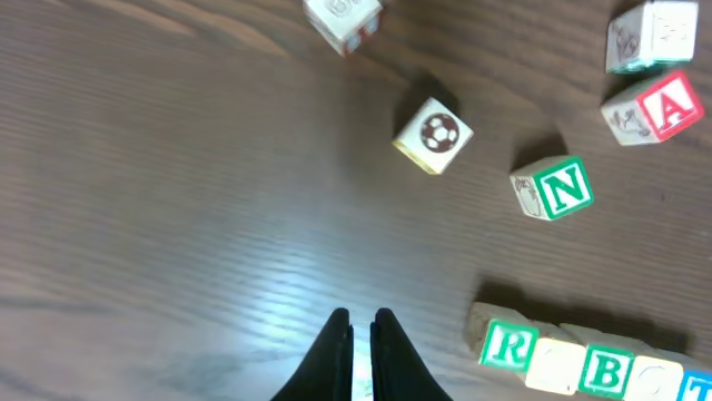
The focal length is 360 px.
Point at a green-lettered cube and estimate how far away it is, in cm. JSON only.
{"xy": [501, 333], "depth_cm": 20.7}
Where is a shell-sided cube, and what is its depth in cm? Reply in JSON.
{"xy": [653, 31], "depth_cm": 19.5}
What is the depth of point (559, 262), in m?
0.235
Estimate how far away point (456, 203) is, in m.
0.231
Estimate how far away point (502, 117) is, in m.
0.227
